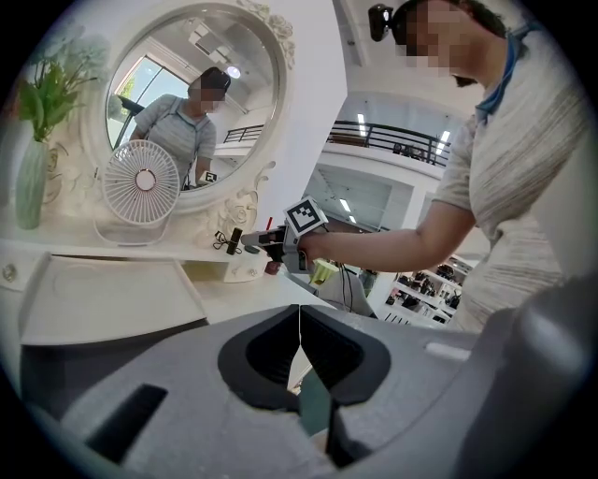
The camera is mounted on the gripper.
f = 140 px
Please report the distance between the lens and the surface at (236, 204).
a) 846mm
b) 112mm
c) 219mm
d) 431mm
=> d
Please report the distance between the lens and the surface at (270, 219).
a) 596mm
b) 290mm
=> a
Please report the distance between the lens and the surface at (264, 182).
a) 810mm
b) 295mm
c) 489mm
=> c
Please report the distance between the lens and the surface at (344, 283).
a) 1061mm
b) 661mm
=> a
Please report the distance between the lens and the surface at (232, 316).
a) 1028mm
b) 274mm
c) 531mm
=> b
